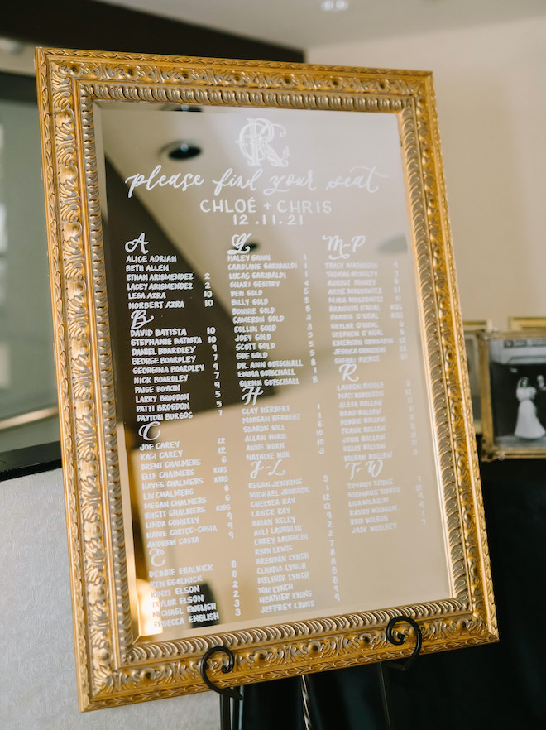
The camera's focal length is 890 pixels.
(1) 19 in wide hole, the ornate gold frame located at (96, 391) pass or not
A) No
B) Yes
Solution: A
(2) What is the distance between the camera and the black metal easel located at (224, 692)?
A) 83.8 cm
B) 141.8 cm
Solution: B
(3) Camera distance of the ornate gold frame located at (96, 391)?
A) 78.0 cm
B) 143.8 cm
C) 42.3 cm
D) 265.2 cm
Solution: B
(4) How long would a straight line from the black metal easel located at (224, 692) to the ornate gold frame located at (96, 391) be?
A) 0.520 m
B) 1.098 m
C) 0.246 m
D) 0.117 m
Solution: A
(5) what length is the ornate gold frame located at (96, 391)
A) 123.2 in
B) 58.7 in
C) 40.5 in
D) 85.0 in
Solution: C
